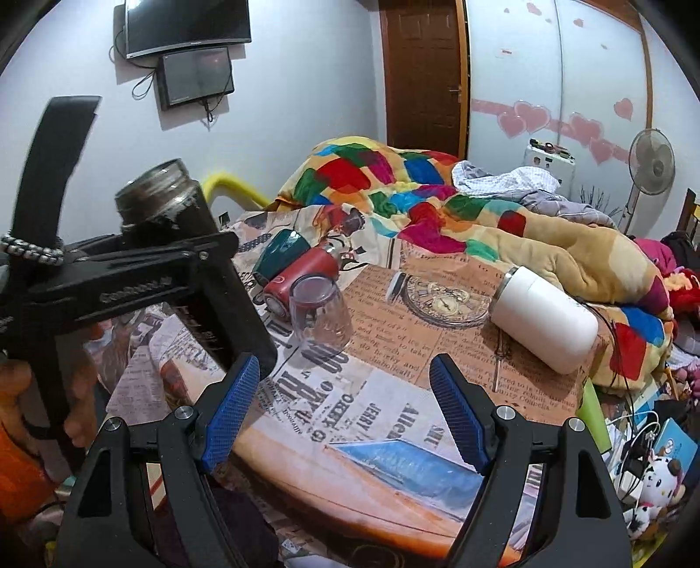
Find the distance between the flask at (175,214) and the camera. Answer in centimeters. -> 13.4
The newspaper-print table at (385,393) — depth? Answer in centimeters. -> 27.6
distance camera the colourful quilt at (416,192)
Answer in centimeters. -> 83.8
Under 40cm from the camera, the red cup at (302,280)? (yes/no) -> Yes.
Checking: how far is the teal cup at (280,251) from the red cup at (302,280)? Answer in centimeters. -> 12.0
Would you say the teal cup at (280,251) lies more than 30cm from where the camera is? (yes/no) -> Yes.
